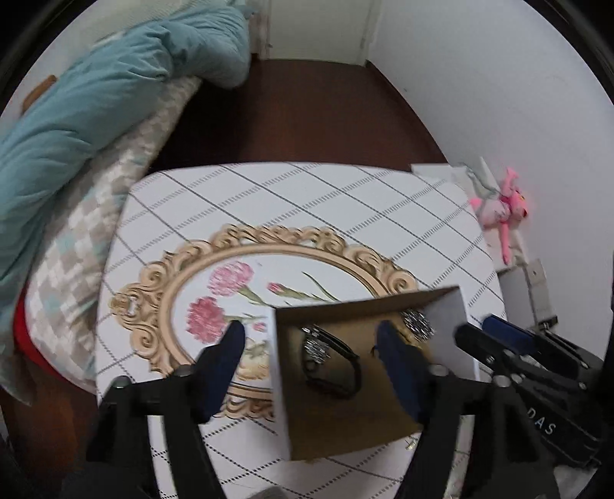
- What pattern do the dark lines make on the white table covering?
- A diamond lattice
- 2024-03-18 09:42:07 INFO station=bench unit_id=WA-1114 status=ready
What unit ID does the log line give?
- The unit ID in the log line is WA-1114.
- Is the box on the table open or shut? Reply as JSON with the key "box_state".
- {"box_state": "open"}
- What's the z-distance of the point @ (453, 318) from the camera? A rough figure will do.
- About 20 centimetres from the camera.
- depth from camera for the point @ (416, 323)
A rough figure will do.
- Around 23 centimetres.
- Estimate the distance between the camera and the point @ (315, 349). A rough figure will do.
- It's about 22 centimetres away.
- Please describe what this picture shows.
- A black gripper is held over a table with a patterned cover, where a box holds a black band-like item and some shiny pieces, with a bed to the left and a pink toy to the right.
